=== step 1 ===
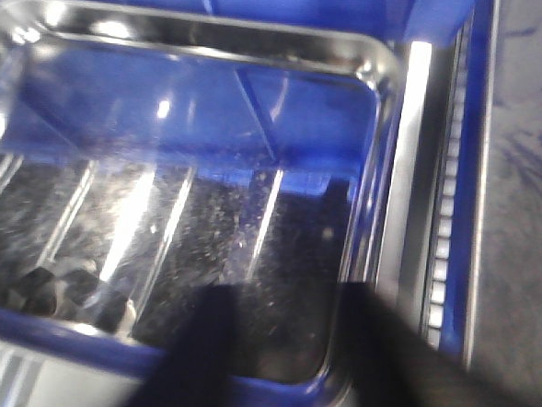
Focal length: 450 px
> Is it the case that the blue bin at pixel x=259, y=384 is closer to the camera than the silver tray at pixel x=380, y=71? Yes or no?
Yes.
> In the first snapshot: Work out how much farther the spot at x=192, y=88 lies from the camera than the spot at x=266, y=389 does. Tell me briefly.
The spot at x=192, y=88 sits 0.080 meters further back.
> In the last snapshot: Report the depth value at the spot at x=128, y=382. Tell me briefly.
The camera is 0.206 meters from the spot at x=128, y=382.
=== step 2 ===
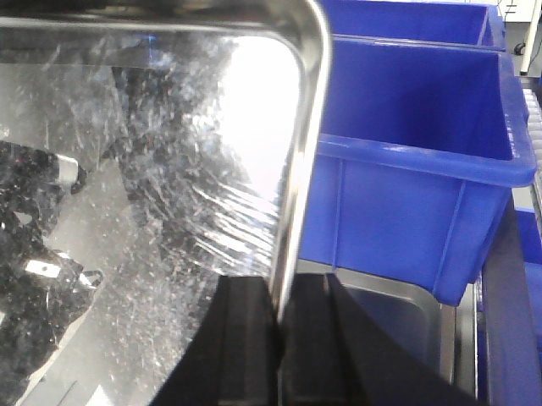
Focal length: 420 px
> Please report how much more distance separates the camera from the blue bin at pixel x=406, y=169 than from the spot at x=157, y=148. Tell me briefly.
Depth difference is 0.193 meters.
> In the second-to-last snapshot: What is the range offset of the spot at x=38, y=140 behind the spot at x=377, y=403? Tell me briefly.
Roughly 0.189 meters farther from the camera.
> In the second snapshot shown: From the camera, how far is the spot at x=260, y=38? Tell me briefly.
0.162 meters from the camera.
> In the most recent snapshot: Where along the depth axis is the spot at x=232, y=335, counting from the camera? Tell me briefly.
0.086 meters or so.
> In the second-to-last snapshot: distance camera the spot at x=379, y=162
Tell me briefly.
Somewhere near 0.240 meters.
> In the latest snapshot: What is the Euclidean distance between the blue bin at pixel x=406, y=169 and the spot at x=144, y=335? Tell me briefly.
Roughly 0.261 meters in a straight line.
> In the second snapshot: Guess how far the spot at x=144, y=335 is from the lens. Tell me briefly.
About 0.163 meters.
